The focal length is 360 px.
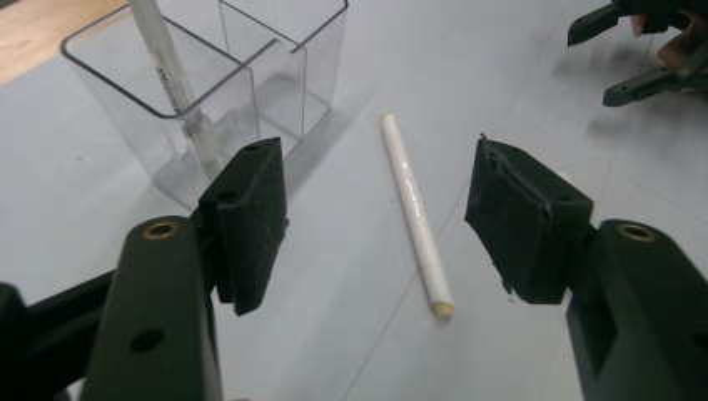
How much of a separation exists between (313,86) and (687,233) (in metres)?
0.292

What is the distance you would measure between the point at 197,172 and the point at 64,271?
0.340 ft

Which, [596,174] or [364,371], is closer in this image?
[364,371]

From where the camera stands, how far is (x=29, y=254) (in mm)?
195

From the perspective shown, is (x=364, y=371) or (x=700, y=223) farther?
(x=700, y=223)

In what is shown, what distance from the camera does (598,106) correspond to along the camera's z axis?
0.320m

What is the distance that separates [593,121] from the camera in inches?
12.19

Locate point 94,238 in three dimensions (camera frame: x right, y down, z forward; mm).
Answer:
(-147, 22, 204)

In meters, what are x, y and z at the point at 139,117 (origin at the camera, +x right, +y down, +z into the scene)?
(-0.084, -0.032, 0.141)

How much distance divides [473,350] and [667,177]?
9.03 inches

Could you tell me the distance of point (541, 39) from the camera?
14.03 inches

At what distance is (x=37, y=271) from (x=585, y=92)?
1.396 feet

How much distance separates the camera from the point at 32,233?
0.660 feet

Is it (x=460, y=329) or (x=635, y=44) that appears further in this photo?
(x=635, y=44)

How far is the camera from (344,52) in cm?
30.4

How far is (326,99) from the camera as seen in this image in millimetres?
252

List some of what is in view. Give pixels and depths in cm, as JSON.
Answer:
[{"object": "white pen", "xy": [414, 211], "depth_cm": 23.4}]

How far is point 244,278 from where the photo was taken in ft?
0.272
